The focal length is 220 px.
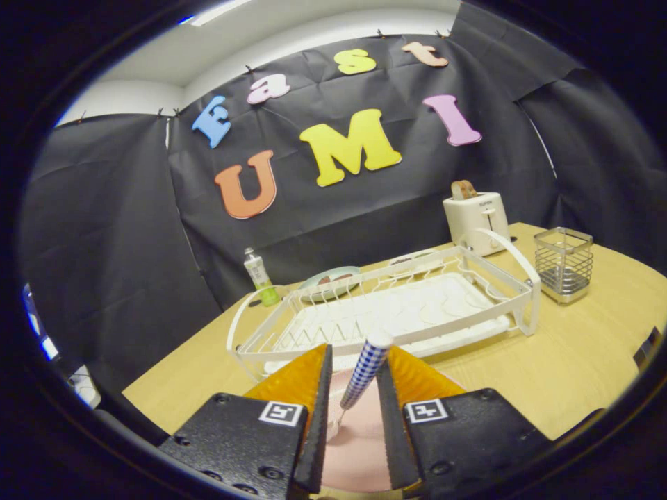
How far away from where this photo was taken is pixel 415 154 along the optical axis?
754 millimetres

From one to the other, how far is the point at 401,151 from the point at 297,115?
0.479 m

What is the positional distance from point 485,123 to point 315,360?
43.51 inches

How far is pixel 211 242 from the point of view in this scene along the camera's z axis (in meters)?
0.966

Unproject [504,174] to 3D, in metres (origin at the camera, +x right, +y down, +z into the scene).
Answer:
(0.704, -0.374, 0.682)

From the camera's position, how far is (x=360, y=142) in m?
0.783

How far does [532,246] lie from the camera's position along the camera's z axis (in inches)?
15.92

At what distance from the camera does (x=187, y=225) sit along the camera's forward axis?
95.7cm

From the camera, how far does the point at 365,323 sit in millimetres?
389

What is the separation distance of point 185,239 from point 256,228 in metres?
0.415

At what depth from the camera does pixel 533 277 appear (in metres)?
0.167

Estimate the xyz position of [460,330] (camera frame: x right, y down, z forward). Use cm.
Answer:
(16.9, 12.5, 24.8)

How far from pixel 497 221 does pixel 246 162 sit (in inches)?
38.31

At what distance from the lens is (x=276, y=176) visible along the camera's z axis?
86.9cm

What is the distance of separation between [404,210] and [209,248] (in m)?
0.914

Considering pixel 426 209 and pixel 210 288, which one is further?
pixel 210 288

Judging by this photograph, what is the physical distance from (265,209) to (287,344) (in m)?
0.688

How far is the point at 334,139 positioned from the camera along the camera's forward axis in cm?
79.7

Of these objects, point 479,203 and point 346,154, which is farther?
point 346,154

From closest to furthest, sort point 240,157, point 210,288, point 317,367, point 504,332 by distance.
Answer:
point 317,367 < point 504,332 < point 240,157 < point 210,288

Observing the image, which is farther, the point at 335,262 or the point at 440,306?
the point at 335,262

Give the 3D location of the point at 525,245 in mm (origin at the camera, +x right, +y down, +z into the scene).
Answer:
(506, -18, 429)

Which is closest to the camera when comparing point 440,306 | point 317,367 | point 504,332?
point 317,367
